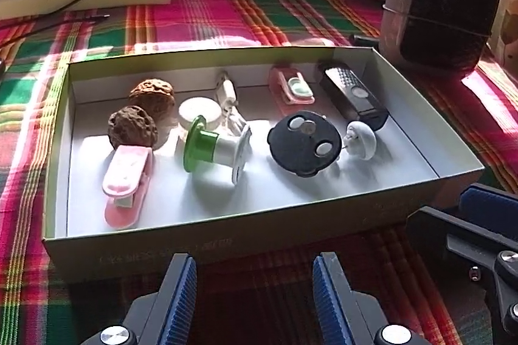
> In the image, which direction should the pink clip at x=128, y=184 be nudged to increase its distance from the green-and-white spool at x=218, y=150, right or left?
Left
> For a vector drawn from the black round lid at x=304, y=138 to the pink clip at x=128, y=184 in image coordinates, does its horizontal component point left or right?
Left
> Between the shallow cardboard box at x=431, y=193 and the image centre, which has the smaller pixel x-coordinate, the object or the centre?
The centre
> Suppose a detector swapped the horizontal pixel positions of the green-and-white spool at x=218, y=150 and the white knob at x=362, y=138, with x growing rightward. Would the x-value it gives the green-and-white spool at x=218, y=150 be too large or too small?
Too large
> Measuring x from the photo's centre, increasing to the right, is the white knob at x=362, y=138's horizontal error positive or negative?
Positive
